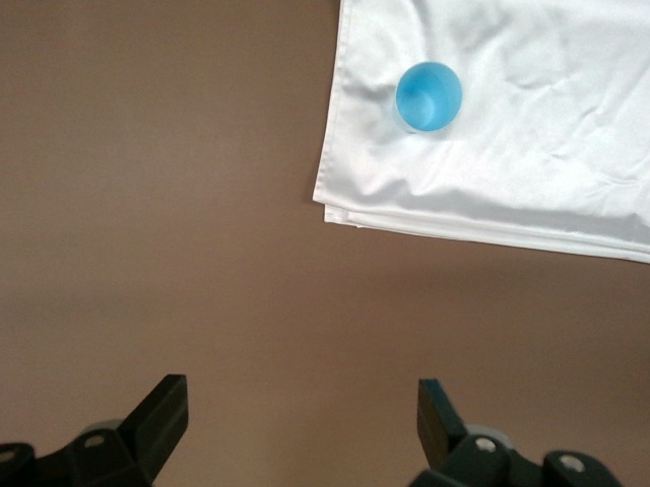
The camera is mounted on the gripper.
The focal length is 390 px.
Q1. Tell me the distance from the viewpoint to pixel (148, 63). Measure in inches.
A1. Depth: 20.2 in.

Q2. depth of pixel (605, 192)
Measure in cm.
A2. About 52.8 cm.

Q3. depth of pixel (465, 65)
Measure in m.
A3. About 0.506 m.

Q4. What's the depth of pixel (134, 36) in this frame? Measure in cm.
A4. Approximately 50.8 cm.

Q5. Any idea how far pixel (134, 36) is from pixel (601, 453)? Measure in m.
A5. That's roughly 0.892 m.

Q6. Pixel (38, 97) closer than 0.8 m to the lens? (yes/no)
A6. yes

